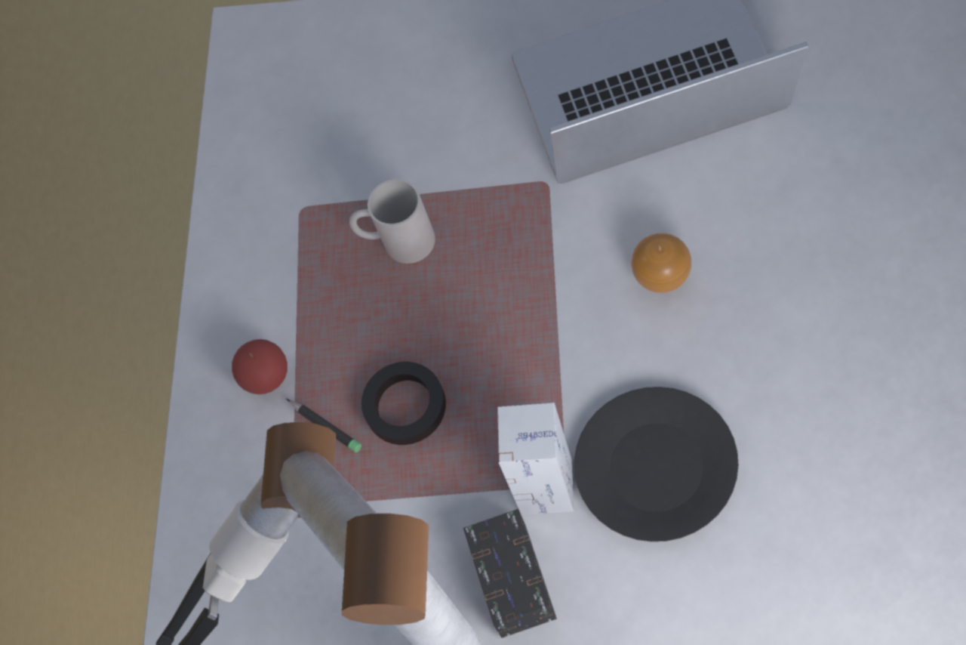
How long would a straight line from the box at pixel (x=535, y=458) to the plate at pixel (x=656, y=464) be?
0.25m.

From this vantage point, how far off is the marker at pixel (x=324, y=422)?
2.10m.

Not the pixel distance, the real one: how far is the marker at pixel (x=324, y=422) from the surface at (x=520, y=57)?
0.63m.

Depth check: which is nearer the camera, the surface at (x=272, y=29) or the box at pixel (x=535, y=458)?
The box at pixel (x=535, y=458).

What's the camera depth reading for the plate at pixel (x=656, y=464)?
2.01m.

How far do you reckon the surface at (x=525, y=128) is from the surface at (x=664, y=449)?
0.54m.

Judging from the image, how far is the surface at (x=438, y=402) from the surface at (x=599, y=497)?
0.26m.

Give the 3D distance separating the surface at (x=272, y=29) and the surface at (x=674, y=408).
0.91m.

